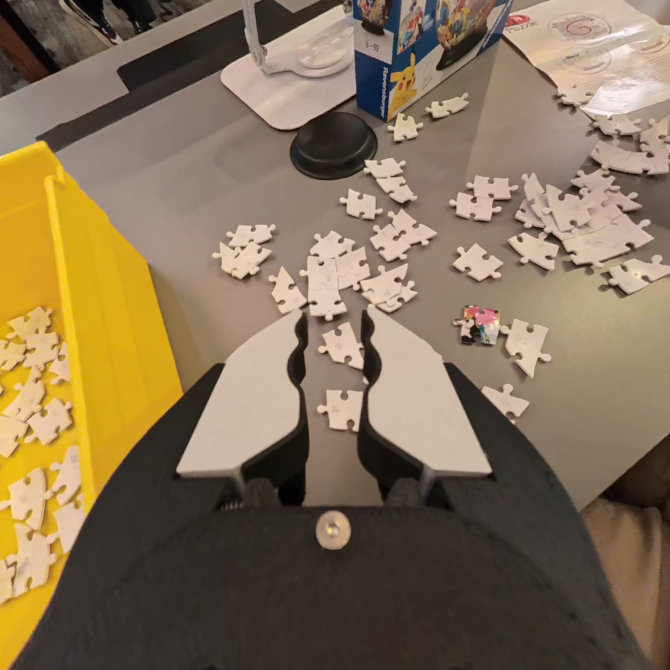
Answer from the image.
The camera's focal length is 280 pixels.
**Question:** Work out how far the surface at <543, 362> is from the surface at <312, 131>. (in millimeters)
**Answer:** 297

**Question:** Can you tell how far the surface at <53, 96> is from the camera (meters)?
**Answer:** 0.386

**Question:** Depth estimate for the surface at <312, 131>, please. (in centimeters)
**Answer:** 28.8

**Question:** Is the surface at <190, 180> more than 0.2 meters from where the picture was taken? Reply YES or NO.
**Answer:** YES.

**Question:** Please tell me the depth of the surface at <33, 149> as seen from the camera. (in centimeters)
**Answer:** 17.1

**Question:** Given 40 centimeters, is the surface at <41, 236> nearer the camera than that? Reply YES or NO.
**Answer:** YES.

